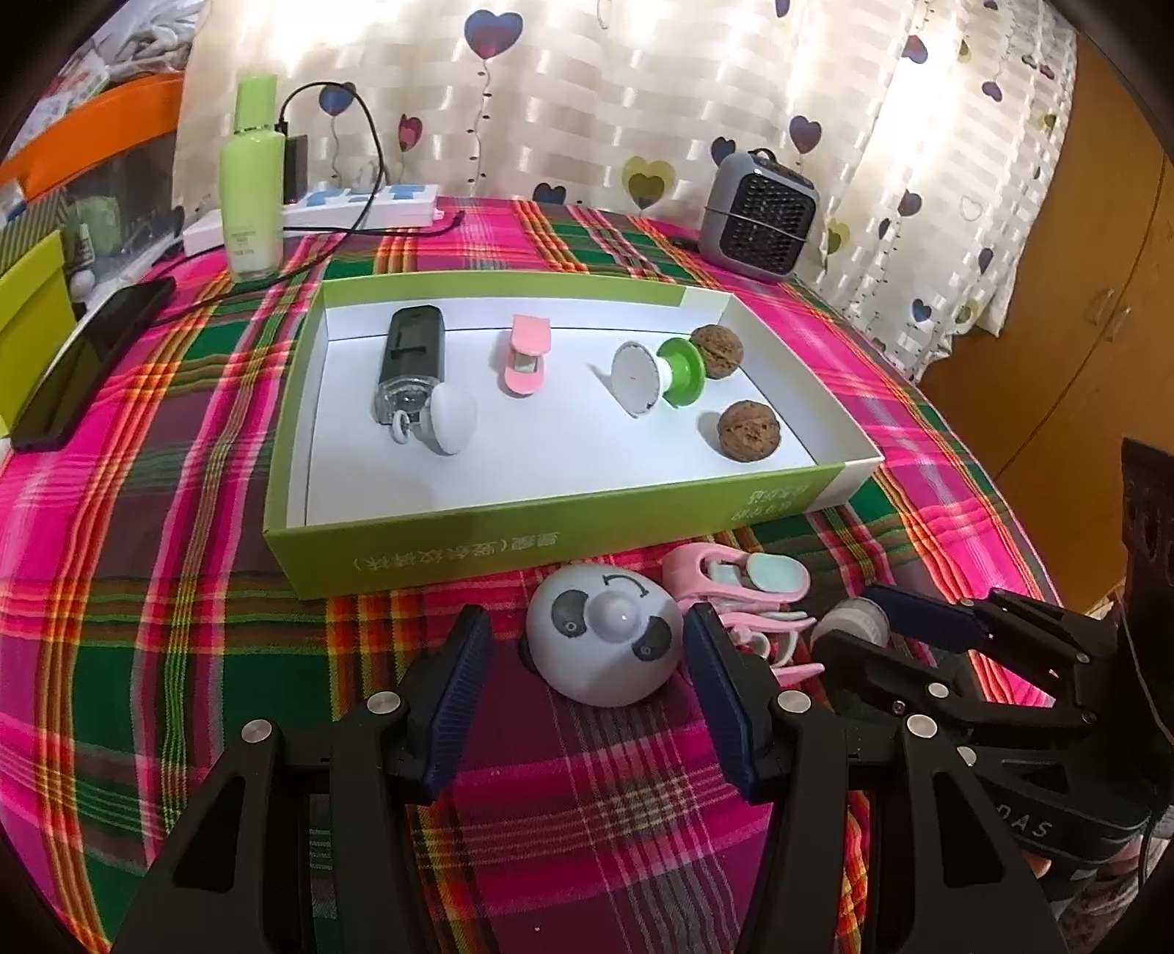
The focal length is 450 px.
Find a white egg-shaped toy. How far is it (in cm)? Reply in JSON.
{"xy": [601, 627], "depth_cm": 11.5}
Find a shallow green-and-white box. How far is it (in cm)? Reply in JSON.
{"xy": [560, 475], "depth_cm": 17.3}
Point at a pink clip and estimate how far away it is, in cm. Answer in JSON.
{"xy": [532, 332], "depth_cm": 19.3}
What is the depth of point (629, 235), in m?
0.415
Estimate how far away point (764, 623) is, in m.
0.132
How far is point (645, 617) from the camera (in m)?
0.120
